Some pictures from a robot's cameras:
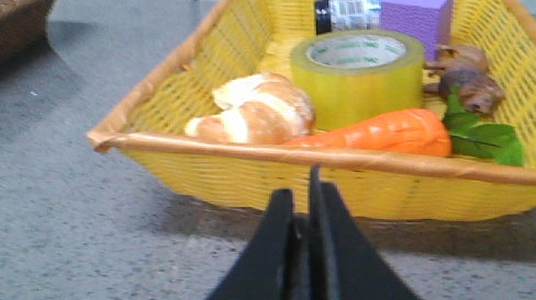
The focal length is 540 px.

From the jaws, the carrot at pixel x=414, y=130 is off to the right as seen in the photo.
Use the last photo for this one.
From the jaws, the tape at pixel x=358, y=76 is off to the right as seen in the photo.
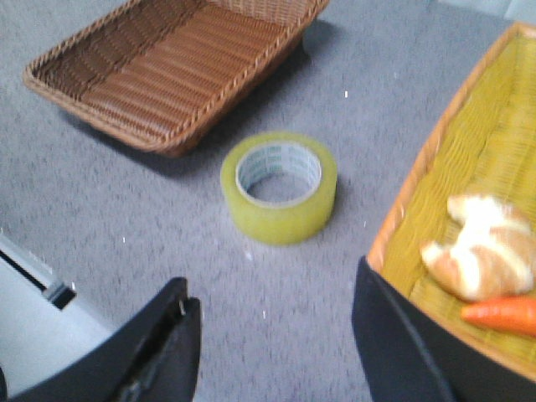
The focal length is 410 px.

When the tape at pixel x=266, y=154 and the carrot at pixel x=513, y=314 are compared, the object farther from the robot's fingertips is the tape.
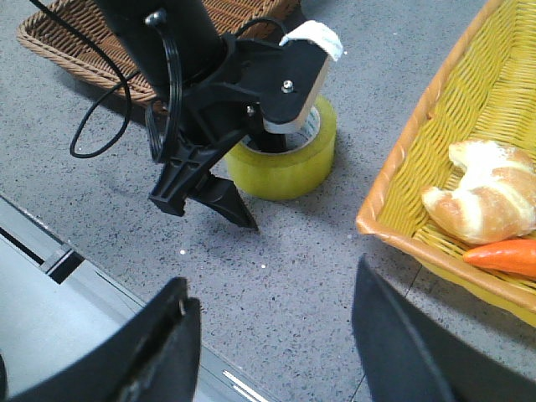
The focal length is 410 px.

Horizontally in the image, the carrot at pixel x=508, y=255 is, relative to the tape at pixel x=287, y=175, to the right.
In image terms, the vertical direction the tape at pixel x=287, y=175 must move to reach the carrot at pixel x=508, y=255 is down.
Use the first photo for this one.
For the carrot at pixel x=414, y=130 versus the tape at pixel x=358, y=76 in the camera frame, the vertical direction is down.
